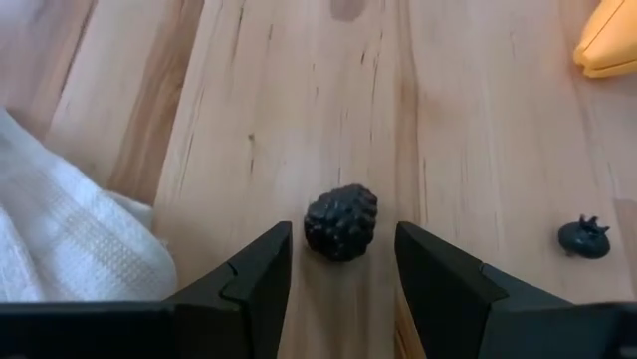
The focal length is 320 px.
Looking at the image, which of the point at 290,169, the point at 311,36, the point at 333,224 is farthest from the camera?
the point at 311,36

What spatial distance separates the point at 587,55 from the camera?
0.142 metres

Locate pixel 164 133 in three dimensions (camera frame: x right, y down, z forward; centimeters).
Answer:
(-6.1, -1.9, 12.5)

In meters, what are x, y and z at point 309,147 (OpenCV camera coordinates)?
(-0.005, -0.014, 0.130)

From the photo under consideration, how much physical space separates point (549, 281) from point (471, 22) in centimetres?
12.5

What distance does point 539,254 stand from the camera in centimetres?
12.5

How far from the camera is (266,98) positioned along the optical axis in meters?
0.135

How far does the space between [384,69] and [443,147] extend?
0.144 ft

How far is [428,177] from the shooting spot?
0.429 feet

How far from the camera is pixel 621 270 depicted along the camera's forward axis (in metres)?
0.127

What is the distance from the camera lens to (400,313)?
0.113 m

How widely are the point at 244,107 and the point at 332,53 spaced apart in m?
0.048

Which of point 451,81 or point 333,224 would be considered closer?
point 333,224

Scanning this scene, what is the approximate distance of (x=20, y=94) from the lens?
4.87 inches

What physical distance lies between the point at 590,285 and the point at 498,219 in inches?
1.66

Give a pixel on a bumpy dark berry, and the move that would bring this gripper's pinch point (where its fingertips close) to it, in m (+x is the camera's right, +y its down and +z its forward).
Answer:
(341, 222), offset (-0.003, -0.006, -0.006)

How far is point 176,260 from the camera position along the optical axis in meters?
0.111
